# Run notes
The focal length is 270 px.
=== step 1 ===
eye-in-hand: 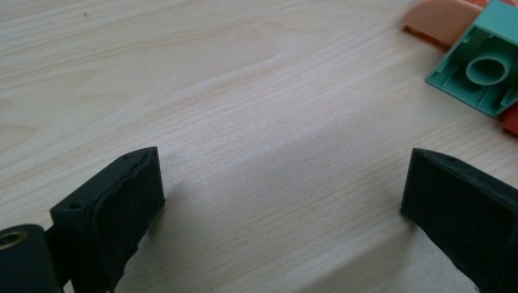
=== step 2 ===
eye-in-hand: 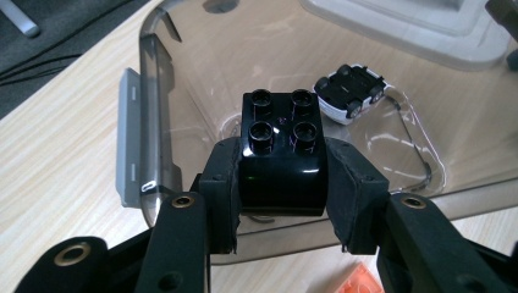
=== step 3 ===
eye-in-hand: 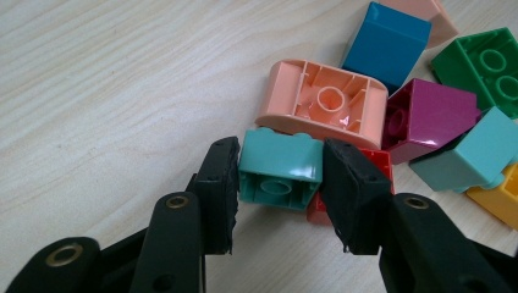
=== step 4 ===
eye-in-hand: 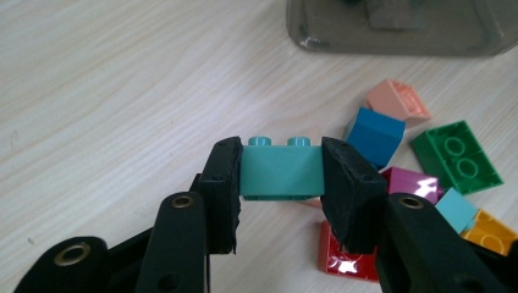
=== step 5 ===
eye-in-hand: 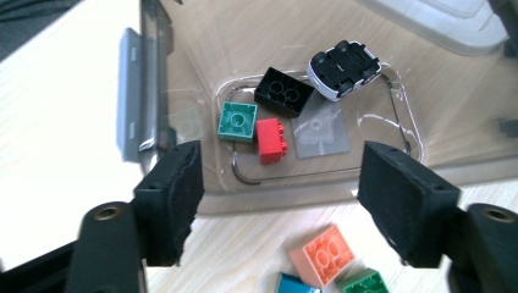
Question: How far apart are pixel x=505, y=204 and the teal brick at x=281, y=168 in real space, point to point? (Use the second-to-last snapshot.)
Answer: About 191 millimetres, straight-line.

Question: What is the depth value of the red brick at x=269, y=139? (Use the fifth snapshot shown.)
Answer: I'd say 226 millimetres.

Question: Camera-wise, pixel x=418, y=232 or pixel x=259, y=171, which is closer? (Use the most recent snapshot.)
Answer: Going with pixel x=418, y=232.

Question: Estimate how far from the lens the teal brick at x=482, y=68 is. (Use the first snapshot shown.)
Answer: Maybe 109 millimetres.

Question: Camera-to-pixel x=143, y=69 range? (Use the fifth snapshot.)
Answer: It's 145 millimetres away.

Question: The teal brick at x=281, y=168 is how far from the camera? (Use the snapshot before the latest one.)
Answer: Roughly 103 millimetres.

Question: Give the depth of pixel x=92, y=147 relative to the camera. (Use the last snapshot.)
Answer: It's roughly 266 millimetres from the lens.

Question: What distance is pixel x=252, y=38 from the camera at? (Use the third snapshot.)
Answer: Estimated at 157 millimetres.

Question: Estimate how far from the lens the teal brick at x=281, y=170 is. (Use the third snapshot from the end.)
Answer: Estimated at 86 millimetres.

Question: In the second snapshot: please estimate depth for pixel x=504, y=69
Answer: About 280 millimetres.

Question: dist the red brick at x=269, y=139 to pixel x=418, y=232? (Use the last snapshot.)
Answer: Straight line: 161 millimetres.

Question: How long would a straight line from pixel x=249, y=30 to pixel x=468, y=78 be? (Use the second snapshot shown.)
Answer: 248 millimetres

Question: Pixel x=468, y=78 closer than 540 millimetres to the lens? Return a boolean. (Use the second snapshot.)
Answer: True

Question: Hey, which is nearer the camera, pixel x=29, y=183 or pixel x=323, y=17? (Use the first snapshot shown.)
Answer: Pretty sure it's pixel x=29, y=183.

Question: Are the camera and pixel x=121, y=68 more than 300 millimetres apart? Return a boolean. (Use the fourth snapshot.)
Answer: False

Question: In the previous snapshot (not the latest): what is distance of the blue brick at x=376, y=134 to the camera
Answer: Its depth is about 176 millimetres.

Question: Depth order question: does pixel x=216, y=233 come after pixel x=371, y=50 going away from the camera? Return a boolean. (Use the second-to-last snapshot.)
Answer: False

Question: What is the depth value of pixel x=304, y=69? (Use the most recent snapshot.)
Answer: Looks like 282 millimetres.

